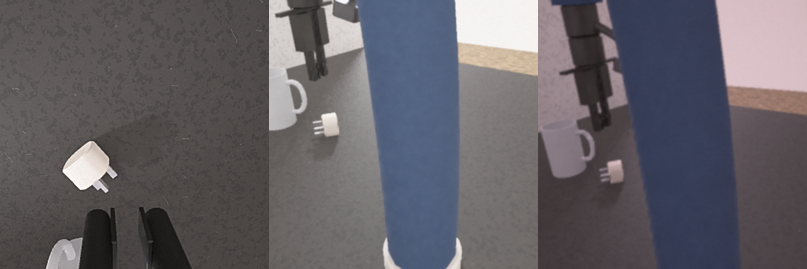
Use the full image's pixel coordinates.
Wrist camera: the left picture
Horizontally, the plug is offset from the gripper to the left.
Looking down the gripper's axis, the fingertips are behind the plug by 9.4cm.
